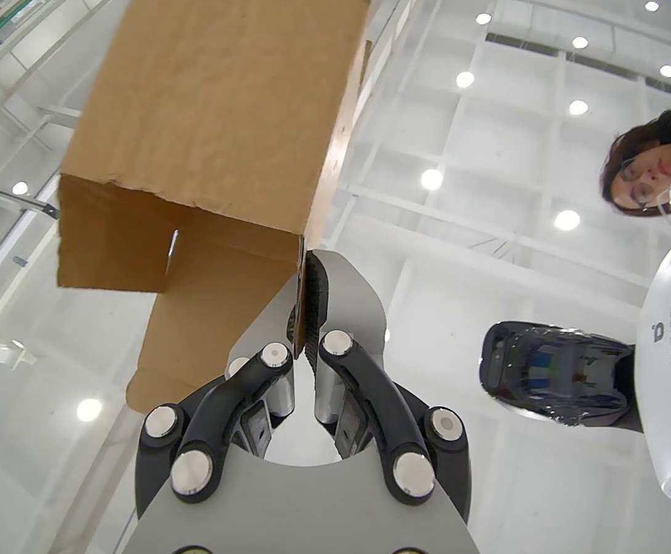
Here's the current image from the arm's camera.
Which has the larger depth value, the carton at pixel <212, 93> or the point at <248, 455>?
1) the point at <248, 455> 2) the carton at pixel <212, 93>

2

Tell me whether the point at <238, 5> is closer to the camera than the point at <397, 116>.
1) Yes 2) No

1

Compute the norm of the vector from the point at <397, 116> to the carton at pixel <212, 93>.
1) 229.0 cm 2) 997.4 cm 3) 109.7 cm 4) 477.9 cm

4

